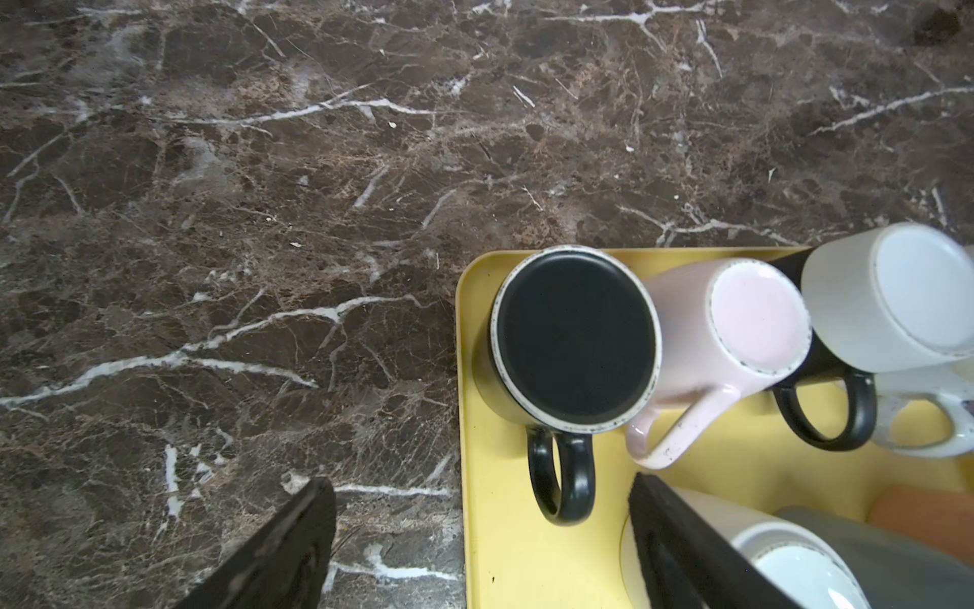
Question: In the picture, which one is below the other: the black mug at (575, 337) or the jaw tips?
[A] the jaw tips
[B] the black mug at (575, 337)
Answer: A

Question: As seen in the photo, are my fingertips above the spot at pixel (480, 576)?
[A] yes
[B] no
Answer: A

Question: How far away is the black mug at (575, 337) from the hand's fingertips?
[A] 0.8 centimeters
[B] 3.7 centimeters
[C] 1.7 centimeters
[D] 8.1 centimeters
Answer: D

